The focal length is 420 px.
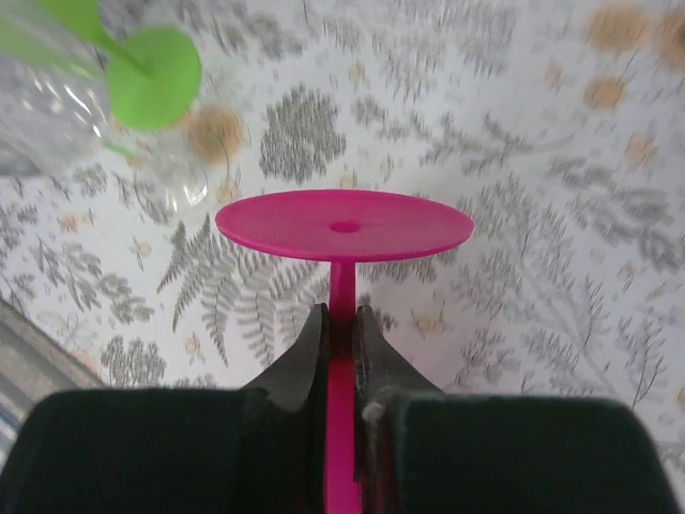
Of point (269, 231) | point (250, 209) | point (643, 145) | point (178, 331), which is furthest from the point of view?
point (178, 331)

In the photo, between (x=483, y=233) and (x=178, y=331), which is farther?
(x=178, y=331)

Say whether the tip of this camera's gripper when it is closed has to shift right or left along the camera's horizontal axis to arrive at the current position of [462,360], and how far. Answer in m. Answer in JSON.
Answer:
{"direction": "right", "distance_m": 0.067}

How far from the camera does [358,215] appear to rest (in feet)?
0.44

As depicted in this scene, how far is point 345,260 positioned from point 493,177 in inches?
6.96

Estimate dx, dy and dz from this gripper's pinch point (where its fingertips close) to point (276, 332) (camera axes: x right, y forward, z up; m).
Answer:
(-0.043, 0.111, -0.025)

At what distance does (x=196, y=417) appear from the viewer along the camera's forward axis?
3.3 cm

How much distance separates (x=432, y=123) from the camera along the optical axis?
9.96 inches

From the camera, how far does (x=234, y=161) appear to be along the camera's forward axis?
27.4 cm

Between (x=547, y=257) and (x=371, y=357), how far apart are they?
17.8cm

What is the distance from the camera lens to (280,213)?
0.13 meters

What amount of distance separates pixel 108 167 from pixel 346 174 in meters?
0.17

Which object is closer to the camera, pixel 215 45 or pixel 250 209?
pixel 250 209

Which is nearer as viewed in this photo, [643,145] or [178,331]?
[643,145]

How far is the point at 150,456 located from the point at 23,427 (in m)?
0.01

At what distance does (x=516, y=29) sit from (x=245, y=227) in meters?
0.23

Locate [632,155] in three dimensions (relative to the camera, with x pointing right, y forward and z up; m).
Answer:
(0.160, 0.232, 0.059)

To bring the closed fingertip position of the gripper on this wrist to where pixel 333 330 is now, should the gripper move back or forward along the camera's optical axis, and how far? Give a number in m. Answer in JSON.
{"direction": "back", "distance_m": 0.026}

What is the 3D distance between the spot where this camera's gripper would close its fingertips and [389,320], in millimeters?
104

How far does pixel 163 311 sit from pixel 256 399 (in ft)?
0.88

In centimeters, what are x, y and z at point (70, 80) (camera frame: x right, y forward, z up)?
(-10.9, 16.4, 7.2)

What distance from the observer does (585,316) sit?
0.23 metres

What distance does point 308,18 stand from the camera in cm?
27.3

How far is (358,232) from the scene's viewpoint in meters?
0.12

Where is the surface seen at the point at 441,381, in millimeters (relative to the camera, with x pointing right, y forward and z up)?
(55, 240, -69)

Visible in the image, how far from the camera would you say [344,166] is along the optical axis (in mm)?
261

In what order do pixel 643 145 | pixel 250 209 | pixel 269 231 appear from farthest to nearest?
pixel 643 145 → pixel 250 209 → pixel 269 231
